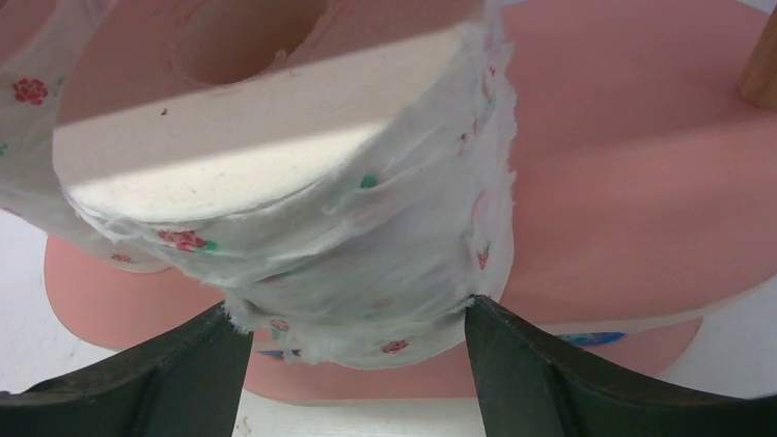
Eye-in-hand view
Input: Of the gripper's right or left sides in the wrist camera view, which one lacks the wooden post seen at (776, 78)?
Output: left
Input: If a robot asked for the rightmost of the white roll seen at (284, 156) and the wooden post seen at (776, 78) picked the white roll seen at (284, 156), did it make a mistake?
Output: yes
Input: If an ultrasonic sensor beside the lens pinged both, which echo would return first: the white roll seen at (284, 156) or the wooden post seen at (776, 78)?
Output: the white roll
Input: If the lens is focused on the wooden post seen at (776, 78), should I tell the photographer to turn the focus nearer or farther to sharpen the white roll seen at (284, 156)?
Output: nearer
